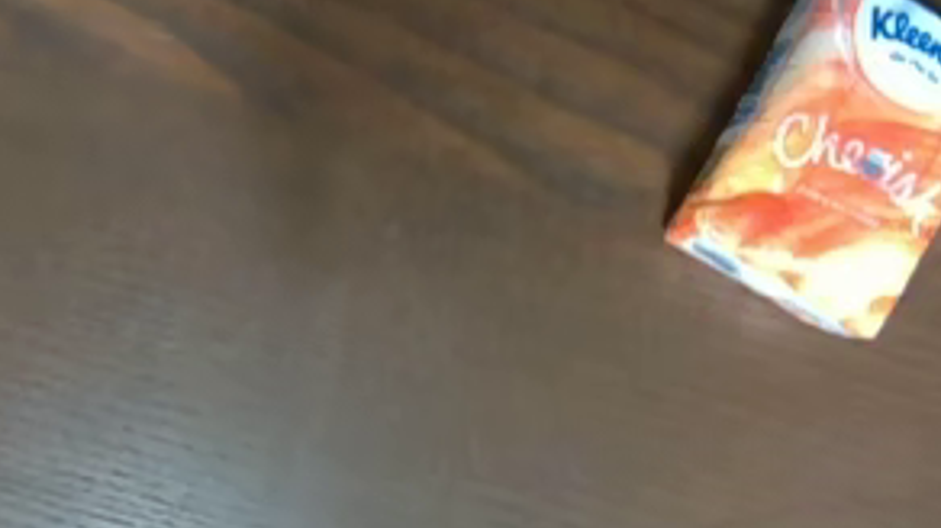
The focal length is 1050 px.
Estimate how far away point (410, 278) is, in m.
0.267
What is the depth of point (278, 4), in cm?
25.8
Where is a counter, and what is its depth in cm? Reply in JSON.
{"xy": [159, 455], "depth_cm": 26.6}
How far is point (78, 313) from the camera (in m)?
0.261
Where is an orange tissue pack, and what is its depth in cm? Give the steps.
Position in the image: (849, 152)
Edge pixels: (765, 295), (930, 8)
Apparent size = √((930 − 765)² + (295 − 8)²) = 331 px
Actual size ≈ 7.5 cm
Depth = focal length × actual size ÷ apparent size = 1050 × 7.5 ÷ 331 = 23.8 cm
